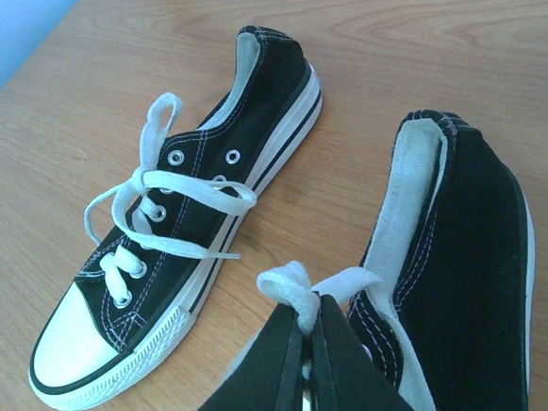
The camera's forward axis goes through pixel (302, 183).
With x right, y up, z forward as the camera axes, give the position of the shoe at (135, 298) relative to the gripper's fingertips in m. (-0.092, -0.028, 0.104)
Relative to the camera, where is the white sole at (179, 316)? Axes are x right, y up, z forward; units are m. (-0.069, -0.075, 0.206)
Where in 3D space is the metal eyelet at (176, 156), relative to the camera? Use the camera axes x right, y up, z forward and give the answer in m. (-0.076, 0.016, 0.223)
